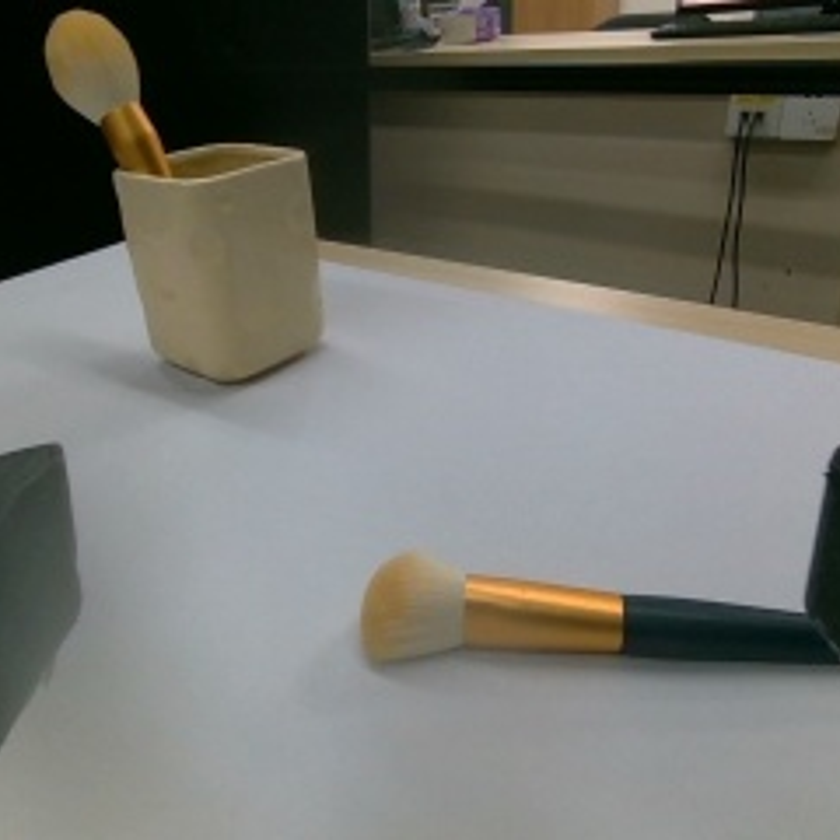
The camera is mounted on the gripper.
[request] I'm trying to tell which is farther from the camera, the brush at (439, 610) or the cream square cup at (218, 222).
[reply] the cream square cup
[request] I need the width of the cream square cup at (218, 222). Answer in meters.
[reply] 0.095m
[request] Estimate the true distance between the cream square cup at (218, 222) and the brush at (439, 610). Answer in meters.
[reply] 0.222m
